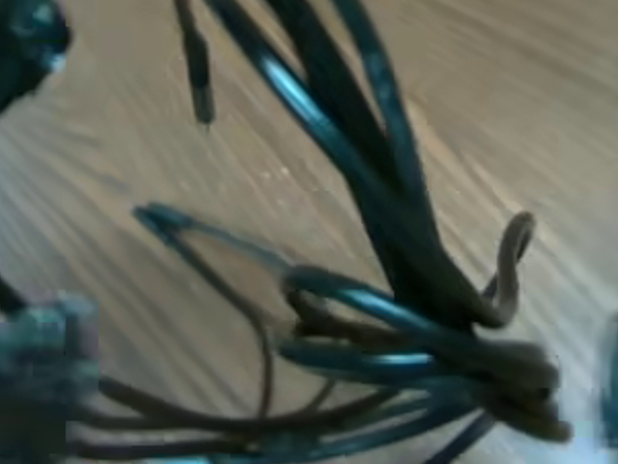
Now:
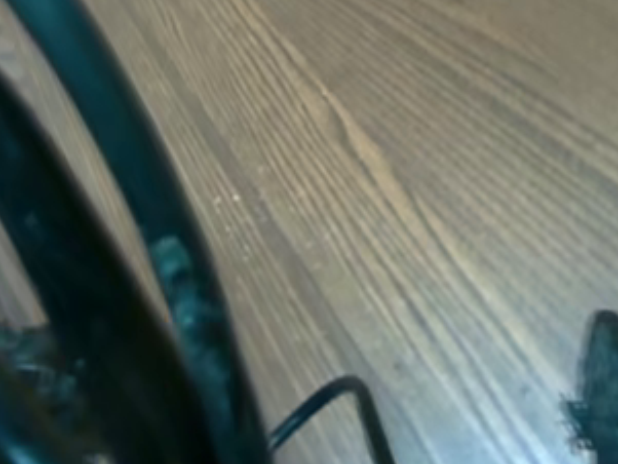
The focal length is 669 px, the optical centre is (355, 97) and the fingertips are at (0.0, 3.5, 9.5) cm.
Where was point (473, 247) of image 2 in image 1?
[523, 192]
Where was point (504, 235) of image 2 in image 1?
[552, 176]
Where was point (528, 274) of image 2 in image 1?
[580, 210]
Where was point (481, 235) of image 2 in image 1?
[530, 179]
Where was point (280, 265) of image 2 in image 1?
[337, 233]
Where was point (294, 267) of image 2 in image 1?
[352, 234]
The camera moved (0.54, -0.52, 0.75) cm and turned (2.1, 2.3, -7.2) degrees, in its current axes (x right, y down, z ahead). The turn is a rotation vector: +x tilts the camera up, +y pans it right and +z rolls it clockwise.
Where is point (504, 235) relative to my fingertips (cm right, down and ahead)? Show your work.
In image 1: (552, 176)
Lens distortion: small
With the camera's turn undone = (552, 176) rotated by (-2.1, -2.3, 7.2) degrees = (511, 222)
Shift in y = 222 - 235 = -13 px
Pixels from centre = 222 - 97 = 125 px
Depth = (focal length * move down - pixels from centre * move ahead) / shift = (669 * (-0.52) - 125 * 0.75) / (-13) = (-347.88 - 93.75) / (-13) = -441.63 / (-13) = 34.0 cm
Right of the camera = (x - centre x) * depth / focal length = (504 - 355) * 34.0 / 669 = 7.6 cm
Down from the camera = (y - centre y) * depth / focal length = (235 - 97) * 34.0 / 669 = 7.0 cm
From the fingertips = (right, down, depth) - fingertips = (7.6, 7.0, 34.0) - (0.0, 3.5, 9.5) = (7.6, 3.5, 24.5) cm
Between the fingers? no
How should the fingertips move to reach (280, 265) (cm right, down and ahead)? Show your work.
In image 1: (337, 233)
Lens distortion: small, but the point shifts too little to triangulate reliably
Depth ~ 35.0 cm
Right of the camera = (x - centre x) * depth / focal length = (280 - 355) * 35.0 / 669 = -3.9 cm
Down from the camera = (y - centre y) * depth / focal length = (265 - 97) * 35.0 / 669 = 8.8 cm
From the fingertips = (right, down, depth) - fingertips = (-3.9, 8.8, 35.0) - (0.0, 3.5, 9.5) = (-3.9, 5.3, 25.5) cm
Between the fingers? no
